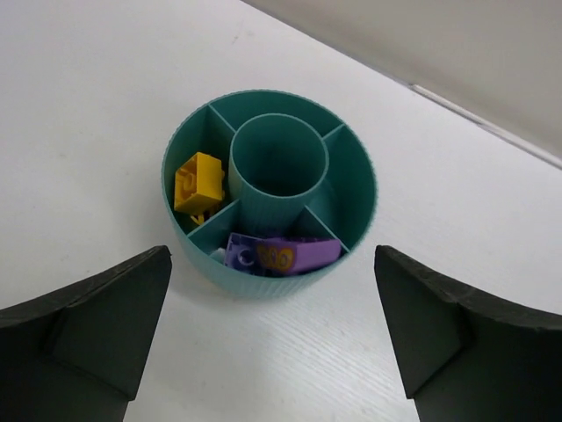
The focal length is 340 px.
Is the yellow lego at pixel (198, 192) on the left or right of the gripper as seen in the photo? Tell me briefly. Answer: To reach the yellow lego at pixel (198, 192), the hand has to go left.
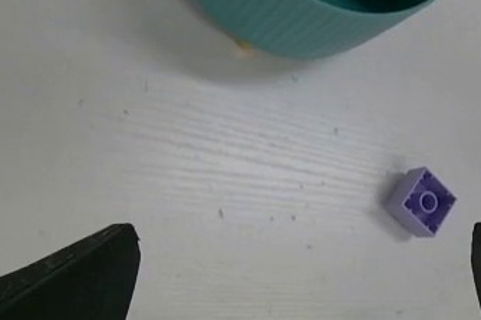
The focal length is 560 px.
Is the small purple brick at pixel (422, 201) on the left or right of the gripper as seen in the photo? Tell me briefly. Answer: To reach the small purple brick at pixel (422, 201), the hand has to go right.
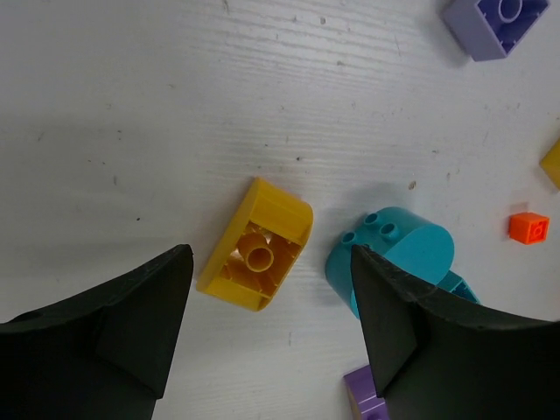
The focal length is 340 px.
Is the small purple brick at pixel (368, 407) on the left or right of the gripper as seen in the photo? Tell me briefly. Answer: To reach the small purple brick at pixel (368, 407), the hand has to go right.
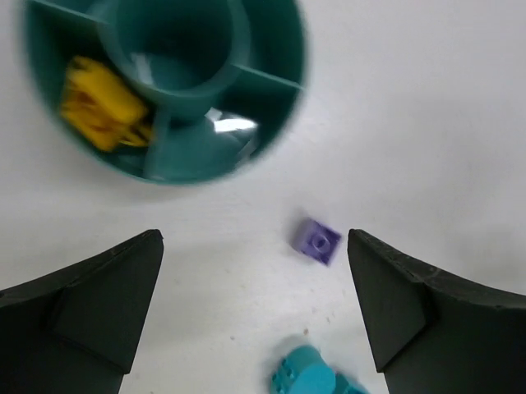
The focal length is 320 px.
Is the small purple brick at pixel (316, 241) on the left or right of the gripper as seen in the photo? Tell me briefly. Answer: To reach the small purple brick at pixel (316, 241), the hand has to go right.
